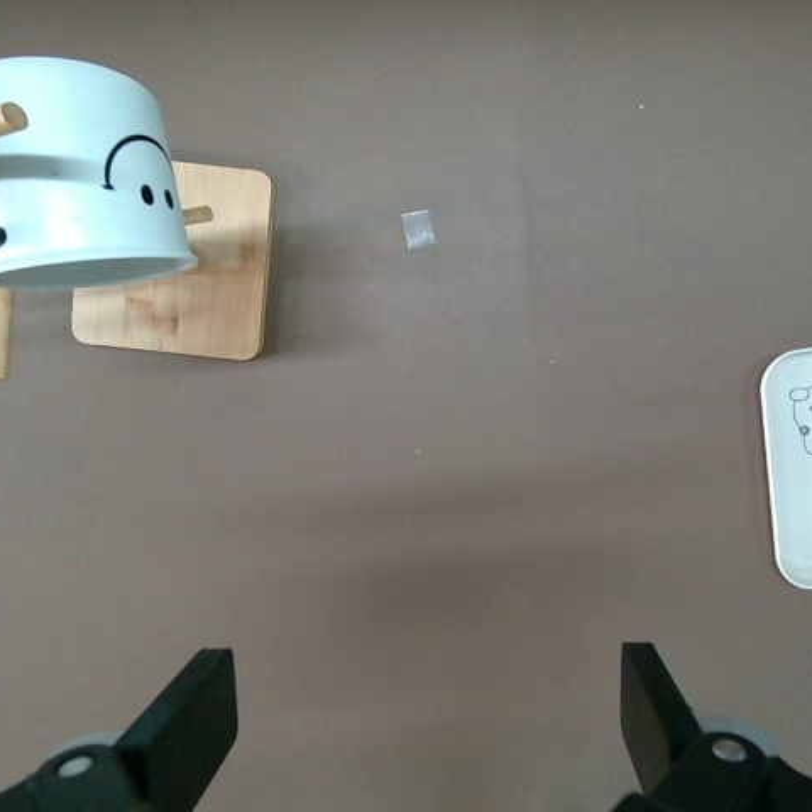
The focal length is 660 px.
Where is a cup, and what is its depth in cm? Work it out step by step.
Position in the image: (71, 176)
Endpoints: (44, 58), (91, 287)
Size in the image = √((91 - 44)² + (287 - 58)²) = 234 px
Actual size ≈ 10.5 cm
Distance = focal length · actual size / size in the image = 660 · 10.5 / 234 = 29.6 cm
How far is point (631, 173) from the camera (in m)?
0.561
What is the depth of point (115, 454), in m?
0.572
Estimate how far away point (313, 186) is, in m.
0.556
